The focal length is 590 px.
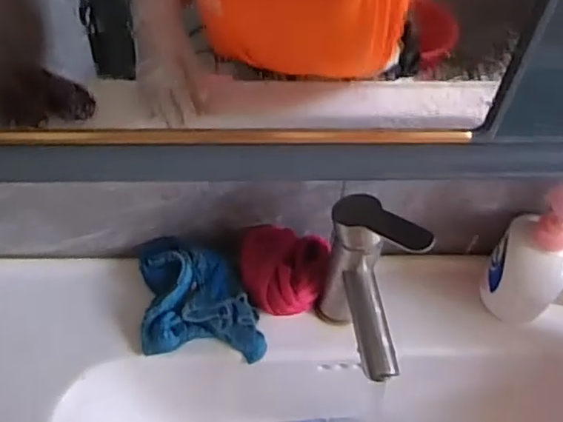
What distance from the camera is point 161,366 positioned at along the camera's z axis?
63.7cm

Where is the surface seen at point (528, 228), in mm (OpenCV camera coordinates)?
(241, 17, 573)

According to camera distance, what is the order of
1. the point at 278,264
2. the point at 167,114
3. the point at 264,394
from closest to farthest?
the point at 278,264
the point at 264,394
the point at 167,114

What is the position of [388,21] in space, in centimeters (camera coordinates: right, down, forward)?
(13.2, -23.3, 72.5)

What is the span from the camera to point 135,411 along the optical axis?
61.1 centimetres

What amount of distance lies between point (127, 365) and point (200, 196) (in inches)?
7.73

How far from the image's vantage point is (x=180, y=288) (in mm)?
597

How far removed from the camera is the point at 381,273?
0.701 metres

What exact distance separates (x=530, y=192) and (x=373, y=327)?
0.721 ft

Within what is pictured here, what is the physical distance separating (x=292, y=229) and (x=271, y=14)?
0.878 ft

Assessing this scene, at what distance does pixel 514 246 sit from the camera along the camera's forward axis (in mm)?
581

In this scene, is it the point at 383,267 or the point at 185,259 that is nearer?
the point at 185,259

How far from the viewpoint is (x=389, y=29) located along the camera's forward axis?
0.741 metres

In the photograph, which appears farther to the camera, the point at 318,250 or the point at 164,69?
the point at 164,69

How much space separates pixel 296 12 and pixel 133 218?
30.3 cm

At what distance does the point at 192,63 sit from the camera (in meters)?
0.741

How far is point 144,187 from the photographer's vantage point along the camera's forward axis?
0.566 meters

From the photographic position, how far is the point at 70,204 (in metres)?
0.581

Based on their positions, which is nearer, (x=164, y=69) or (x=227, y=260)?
(x=227, y=260)

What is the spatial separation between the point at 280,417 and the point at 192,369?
12.1cm

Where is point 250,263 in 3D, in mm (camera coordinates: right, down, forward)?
(-32, 53, 597)

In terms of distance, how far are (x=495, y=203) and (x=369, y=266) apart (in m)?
0.170

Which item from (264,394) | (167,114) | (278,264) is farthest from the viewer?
(167,114)
